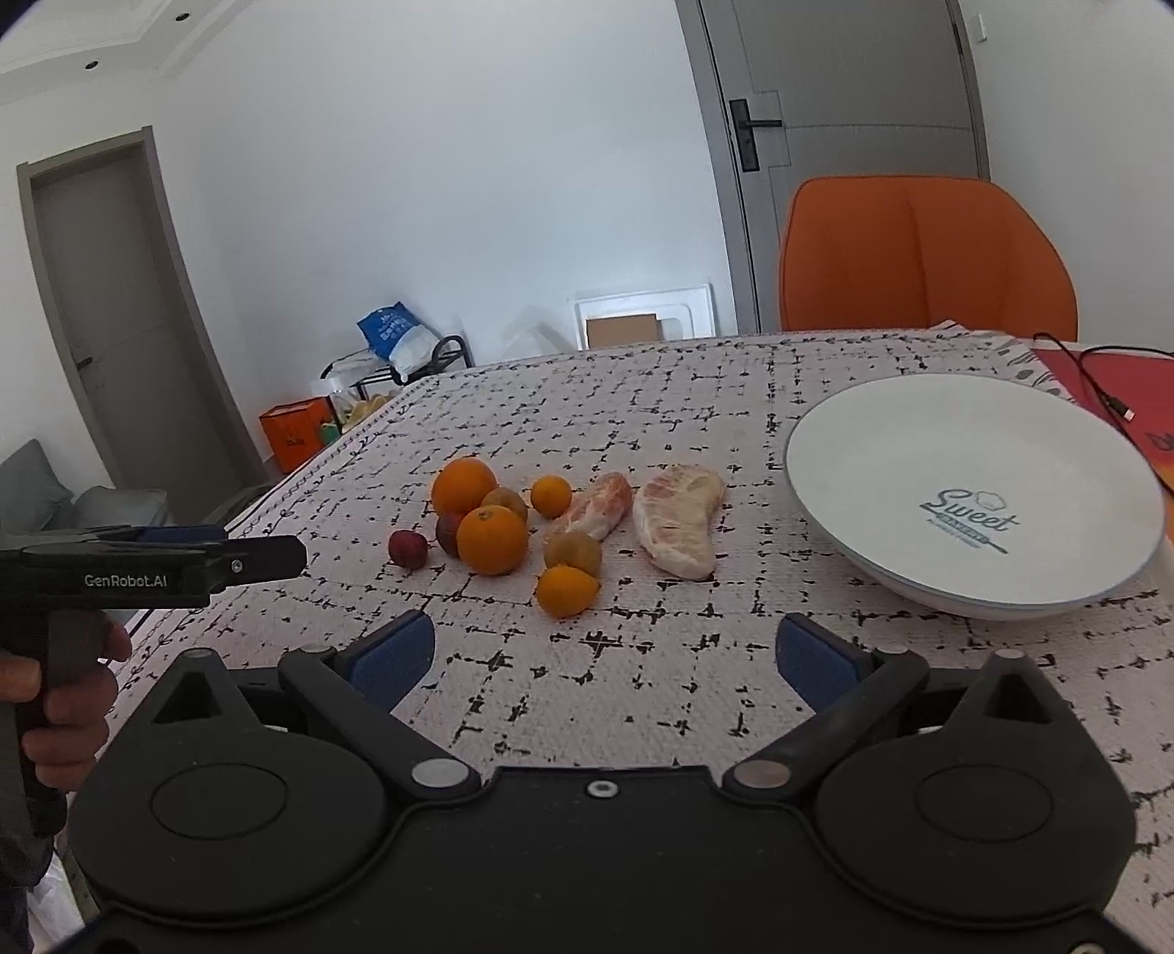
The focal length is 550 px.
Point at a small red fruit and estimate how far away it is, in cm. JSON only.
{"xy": [405, 548], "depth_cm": 30.0}
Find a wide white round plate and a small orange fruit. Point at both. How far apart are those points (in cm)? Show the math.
Wide white round plate: at (988, 492), depth ≈ 24.2 cm
Small orange fruit: at (491, 538), depth ≈ 27.5 cm
Offset across the image ≈ 26.6 cm
Depth offset = 27.5 - 24.2 = 3.3 cm
Total distance = √(offset across the image² + depth offset²) = √(26.6² + 3.3²) = 26.8 cm
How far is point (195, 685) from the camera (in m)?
0.068
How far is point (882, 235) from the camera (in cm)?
64.8
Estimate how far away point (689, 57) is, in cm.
124.7
